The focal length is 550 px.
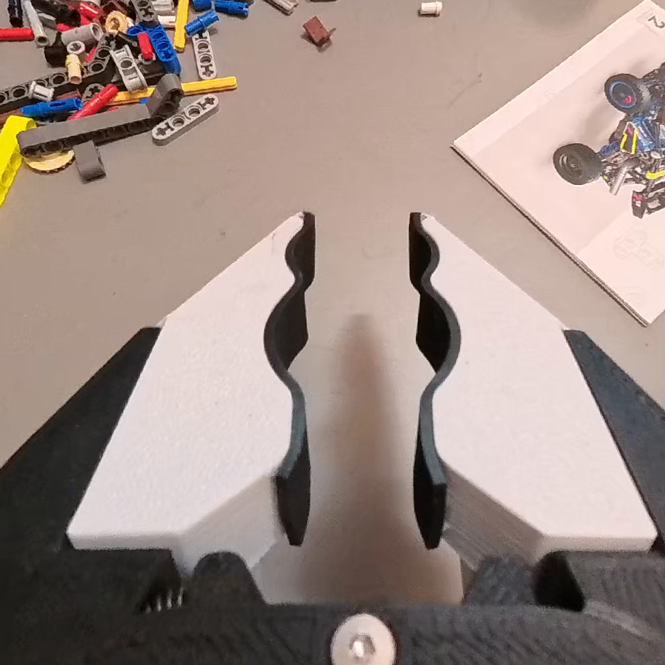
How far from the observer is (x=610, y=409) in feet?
0.257

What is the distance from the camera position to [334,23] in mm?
241

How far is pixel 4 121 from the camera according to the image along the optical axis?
221mm

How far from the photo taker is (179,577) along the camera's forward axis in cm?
7.0

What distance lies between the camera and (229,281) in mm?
106

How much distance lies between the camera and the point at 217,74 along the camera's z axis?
23.3 centimetres

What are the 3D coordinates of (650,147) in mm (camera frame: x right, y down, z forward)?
(136, -81, 219)

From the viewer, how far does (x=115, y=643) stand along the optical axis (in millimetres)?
55

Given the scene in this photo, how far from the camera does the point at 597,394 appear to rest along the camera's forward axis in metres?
0.080

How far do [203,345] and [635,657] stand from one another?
0.068m

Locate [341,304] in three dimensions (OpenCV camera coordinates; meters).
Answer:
(0.004, -0.013, 0.203)
